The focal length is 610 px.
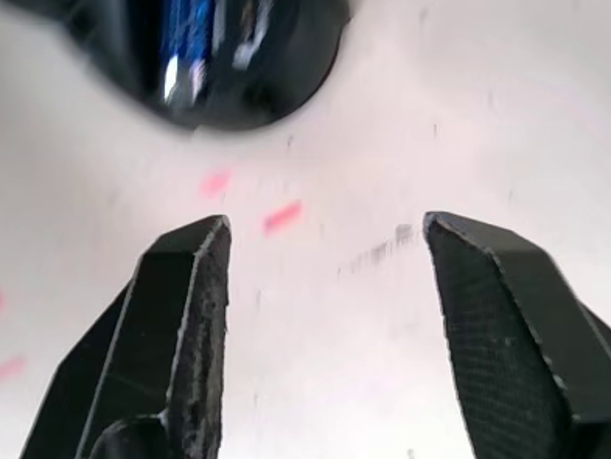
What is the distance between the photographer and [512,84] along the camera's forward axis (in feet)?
0.469

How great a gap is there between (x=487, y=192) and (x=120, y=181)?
9.8 centimetres

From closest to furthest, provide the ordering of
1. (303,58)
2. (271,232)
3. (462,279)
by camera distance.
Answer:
1. (462,279)
2. (303,58)
3. (271,232)

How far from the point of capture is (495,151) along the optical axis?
0.149 metres

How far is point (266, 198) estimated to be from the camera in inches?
6.34

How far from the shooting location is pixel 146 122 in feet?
0.515

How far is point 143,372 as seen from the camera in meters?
0.063

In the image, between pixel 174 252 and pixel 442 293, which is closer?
pixel 174 252

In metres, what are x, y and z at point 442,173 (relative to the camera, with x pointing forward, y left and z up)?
(0.153, -0.034, 0.014)

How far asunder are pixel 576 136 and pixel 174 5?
98mm

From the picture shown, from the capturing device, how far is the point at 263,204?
16.2 centimetres

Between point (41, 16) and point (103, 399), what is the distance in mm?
99

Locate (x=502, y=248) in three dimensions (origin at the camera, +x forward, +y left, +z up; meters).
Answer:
(0.079, -0.025, -0.002)

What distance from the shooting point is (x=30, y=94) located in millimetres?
156

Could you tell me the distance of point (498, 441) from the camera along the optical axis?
75 mm

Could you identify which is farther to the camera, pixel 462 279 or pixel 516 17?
pixel 516 17

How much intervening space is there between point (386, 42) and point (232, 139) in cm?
4.6

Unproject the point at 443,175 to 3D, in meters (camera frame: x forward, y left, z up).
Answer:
(0.153, -0.034, 0.014)

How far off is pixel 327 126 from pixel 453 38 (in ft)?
0.120

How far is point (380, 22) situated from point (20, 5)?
82 millimetres

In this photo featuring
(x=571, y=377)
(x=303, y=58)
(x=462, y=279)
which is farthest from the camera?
(x=303, y=58)

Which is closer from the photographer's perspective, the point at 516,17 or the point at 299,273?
the point at 516,17

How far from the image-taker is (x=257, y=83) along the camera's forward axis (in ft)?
0.433
